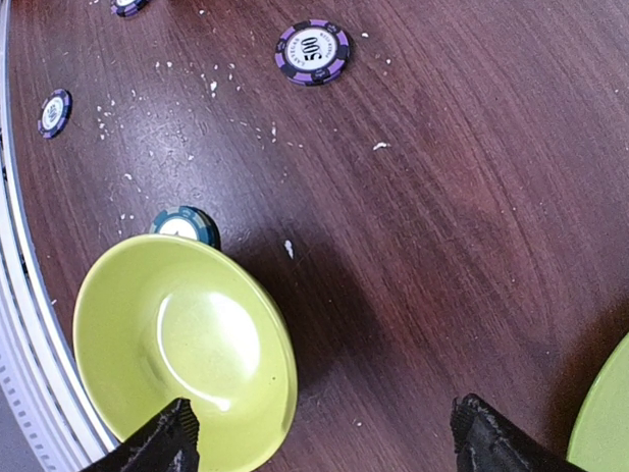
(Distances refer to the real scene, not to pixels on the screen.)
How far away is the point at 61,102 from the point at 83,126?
38 millimetres

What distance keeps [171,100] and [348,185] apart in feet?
0.39

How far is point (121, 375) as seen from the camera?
5.97 inches

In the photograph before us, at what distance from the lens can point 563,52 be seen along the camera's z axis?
0.489 feet

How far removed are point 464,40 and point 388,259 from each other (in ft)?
0.43

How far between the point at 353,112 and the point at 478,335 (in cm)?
13.1

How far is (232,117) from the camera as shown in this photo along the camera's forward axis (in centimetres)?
17.9

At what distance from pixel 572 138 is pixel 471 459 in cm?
16.9

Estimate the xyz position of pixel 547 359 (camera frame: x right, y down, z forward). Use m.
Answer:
(0.126, 0.067, 0.149)

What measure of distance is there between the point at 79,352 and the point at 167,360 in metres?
0.05

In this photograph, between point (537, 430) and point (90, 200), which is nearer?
point (537, 430)

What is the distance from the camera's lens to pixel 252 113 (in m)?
0.18

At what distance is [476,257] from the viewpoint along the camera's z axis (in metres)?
0.16

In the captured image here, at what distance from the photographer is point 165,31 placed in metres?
0.19

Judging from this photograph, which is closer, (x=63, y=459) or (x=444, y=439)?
(x=444, y=439)

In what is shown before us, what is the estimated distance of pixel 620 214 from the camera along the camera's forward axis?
0.469 feet

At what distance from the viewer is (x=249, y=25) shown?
0.18 metres

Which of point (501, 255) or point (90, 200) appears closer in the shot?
point (501, 255)

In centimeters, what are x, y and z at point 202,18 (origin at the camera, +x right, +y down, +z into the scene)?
(-7.3, -14.0, 18.5)

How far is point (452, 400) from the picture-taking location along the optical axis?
0.517 ft

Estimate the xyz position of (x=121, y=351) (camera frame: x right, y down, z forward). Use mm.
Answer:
(-102, 61, 156)
